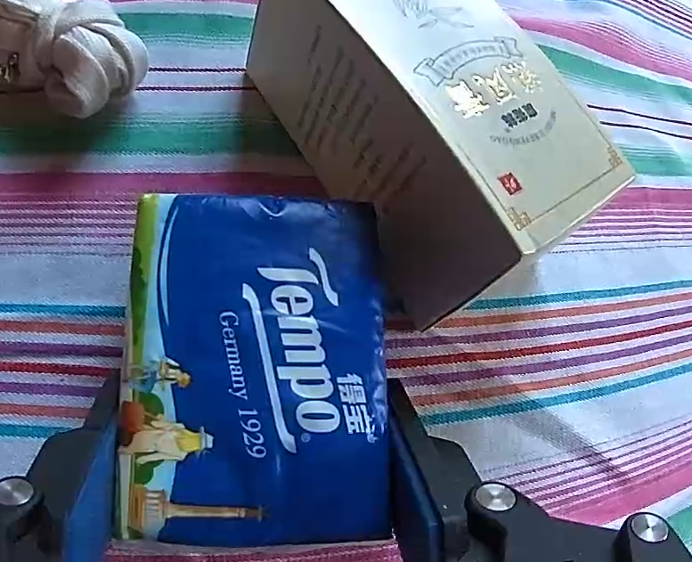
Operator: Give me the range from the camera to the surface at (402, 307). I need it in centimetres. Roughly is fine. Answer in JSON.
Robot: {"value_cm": 14}
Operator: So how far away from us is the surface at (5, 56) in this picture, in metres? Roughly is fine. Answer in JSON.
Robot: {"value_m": 0.12}
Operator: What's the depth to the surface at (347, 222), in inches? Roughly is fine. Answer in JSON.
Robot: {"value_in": 5}
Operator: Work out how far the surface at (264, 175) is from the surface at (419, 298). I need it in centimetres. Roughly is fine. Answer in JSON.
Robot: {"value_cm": 5}
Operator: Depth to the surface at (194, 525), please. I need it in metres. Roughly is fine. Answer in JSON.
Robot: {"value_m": 0.09}
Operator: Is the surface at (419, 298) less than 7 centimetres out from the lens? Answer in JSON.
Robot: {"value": false}
